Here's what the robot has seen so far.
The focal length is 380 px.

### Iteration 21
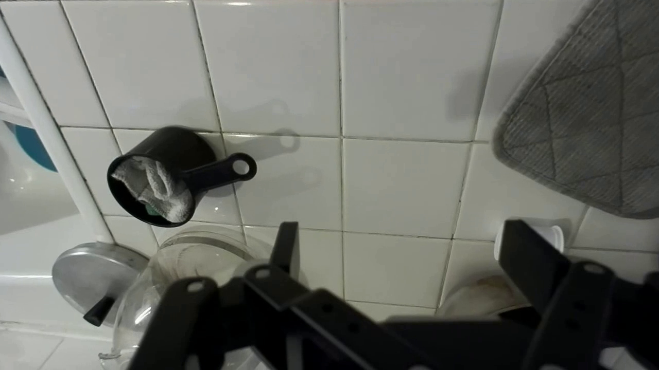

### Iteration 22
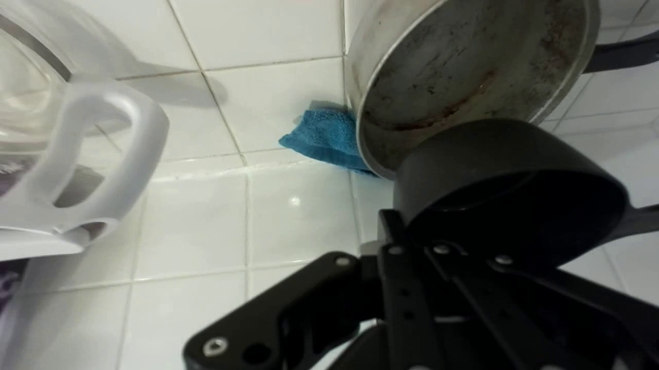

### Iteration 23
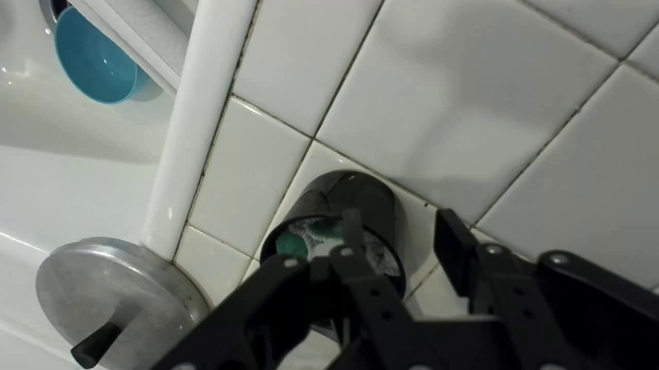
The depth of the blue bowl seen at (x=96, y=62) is 17.1 inches.
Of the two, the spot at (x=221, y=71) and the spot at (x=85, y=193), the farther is the spot at (x=85, y=193).
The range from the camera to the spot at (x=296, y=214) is 7.4 inches.
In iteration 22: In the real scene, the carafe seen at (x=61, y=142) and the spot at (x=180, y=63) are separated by 3.9 inches, point to point.
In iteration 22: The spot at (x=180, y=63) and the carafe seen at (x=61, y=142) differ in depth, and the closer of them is the carafe seen at (x=61, y=142).
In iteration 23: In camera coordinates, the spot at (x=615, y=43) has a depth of 6.8 inches.
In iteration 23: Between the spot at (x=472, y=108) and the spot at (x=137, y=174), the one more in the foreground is the spot at (x=472, y=108).
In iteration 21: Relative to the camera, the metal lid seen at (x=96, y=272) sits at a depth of 18.3 inches.
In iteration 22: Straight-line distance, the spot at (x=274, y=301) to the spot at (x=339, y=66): 9.5 inches.
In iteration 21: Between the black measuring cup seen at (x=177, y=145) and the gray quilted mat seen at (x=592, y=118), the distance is 13.4 inches.
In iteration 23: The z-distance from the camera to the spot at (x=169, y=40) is 14.0 inches.
